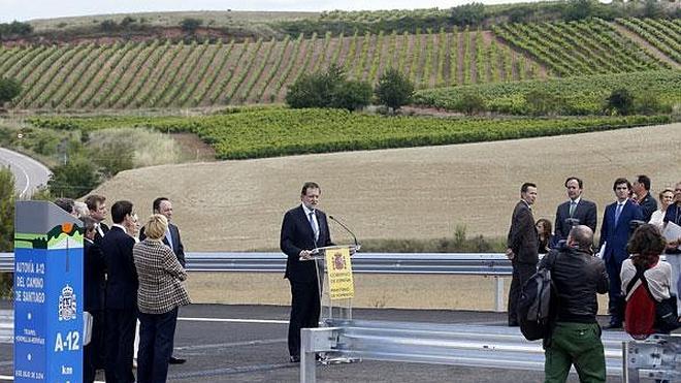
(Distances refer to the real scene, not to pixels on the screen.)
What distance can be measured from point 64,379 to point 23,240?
1.13m

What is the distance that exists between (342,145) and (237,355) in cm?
4688

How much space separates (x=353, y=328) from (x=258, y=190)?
40616 mm

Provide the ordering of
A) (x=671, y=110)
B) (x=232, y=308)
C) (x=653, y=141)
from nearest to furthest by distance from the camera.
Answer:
(x=232, y=308), (x=653, y=141), (x=671, y=110)

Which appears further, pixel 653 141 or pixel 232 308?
pixel 653 141

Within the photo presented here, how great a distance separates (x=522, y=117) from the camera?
69500 mm

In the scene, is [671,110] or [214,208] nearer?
[214,208]

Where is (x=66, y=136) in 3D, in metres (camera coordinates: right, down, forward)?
(-15.00, -2.99, 73.12)

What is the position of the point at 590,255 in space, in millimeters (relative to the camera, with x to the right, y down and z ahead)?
(1868, 478, 9969)

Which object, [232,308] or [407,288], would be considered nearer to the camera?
[232,308]

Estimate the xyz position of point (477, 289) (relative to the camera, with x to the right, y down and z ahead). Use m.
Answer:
(2.67, 1.91, 26.05)

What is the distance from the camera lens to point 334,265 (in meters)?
13.4

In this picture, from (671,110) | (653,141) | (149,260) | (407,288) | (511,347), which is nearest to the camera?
(511,347)

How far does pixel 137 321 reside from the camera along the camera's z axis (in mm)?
13789

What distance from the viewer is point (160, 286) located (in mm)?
12242

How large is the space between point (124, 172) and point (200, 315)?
36.6m

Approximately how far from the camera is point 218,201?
4981 cm

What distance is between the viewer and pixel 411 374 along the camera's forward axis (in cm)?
1388

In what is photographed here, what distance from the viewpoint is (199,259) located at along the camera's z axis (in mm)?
22828

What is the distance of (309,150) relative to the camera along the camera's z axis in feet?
203

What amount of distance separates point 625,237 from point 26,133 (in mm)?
64001

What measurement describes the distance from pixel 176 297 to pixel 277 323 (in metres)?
6.32

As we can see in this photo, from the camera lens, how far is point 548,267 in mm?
9875
